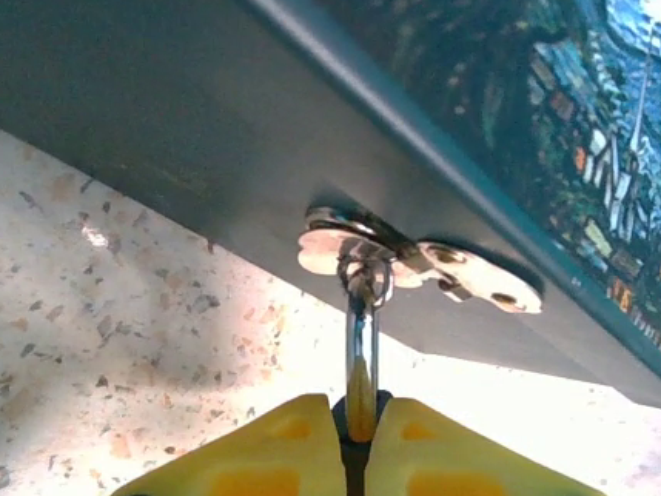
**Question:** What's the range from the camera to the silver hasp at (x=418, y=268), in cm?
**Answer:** Approx. 7.9 cm

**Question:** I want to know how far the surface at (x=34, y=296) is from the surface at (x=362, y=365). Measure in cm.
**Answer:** Approx. 5.6 cm

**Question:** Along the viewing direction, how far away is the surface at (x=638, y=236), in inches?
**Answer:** Approx. 3.4 in

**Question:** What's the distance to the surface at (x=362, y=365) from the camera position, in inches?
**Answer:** Approx. 3.3 in

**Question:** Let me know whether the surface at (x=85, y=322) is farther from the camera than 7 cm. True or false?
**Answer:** True

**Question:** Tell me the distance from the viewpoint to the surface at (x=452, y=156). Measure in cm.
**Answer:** Approx. 5.4 cm

